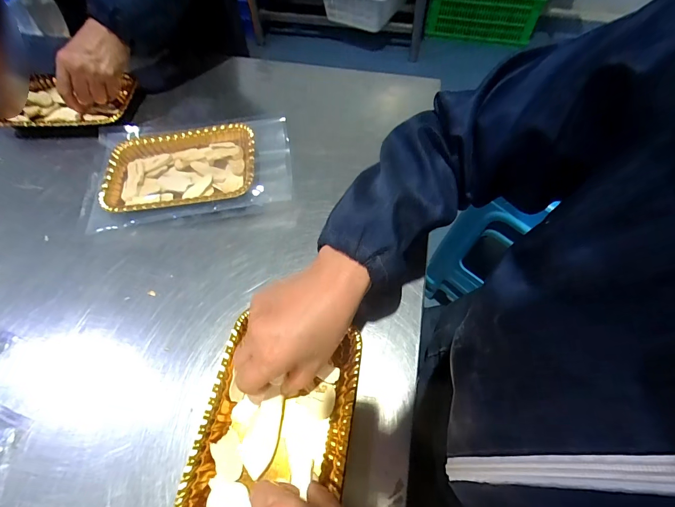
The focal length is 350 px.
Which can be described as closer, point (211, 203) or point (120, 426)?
point (120, 426)

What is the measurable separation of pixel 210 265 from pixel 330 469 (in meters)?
0.247

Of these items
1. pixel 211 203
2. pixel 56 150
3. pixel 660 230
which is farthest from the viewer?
pixel 56 150

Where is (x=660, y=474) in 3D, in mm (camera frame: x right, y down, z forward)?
(123, 84, 132)

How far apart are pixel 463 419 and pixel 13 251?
527 millimetres

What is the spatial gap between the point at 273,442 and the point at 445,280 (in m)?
0.863

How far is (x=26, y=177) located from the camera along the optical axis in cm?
49.4

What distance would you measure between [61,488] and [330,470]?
0.226 m

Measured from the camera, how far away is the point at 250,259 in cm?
40.7

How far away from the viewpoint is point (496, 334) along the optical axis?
219 millimetres

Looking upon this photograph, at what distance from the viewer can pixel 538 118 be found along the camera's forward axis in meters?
0.244

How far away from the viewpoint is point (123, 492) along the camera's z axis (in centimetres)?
28.9

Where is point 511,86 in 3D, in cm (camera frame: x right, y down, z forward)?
(14.1, -13.5, 28.2)

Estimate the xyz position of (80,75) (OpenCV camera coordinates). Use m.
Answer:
(-0.375, -0.259, 0.506)

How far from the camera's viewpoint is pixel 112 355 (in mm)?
351

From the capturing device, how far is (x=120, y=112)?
1.816 feet

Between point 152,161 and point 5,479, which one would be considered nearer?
point 5,479

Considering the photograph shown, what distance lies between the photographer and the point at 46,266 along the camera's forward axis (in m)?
0.405

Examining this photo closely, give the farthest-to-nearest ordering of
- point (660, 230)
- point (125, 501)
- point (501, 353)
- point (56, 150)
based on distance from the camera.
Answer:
1. point (56, 150)
2. point (125, 501)
3. point (501, 353)
4. point (660, 230)

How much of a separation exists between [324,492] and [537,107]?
310 mm

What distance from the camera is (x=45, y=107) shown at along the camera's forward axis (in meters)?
0.561

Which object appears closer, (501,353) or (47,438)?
(501,353)

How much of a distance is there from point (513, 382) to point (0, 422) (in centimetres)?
42.9
